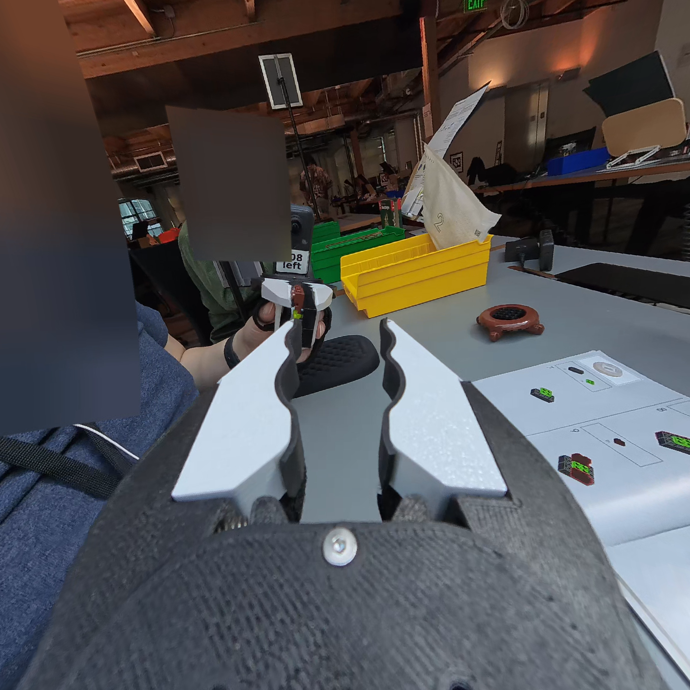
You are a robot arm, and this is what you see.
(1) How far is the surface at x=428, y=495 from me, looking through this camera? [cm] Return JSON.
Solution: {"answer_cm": 6.5}
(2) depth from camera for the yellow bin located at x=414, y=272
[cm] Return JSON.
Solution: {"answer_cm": 57.5}
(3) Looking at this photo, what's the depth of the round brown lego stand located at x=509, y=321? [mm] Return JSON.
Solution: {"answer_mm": 416}
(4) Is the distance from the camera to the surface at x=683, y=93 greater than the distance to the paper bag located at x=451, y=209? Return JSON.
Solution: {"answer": true}
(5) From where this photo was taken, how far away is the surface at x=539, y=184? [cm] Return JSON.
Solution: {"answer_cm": 192.4}
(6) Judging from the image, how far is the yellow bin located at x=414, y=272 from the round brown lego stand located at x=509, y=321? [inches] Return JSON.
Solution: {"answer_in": 8.5}
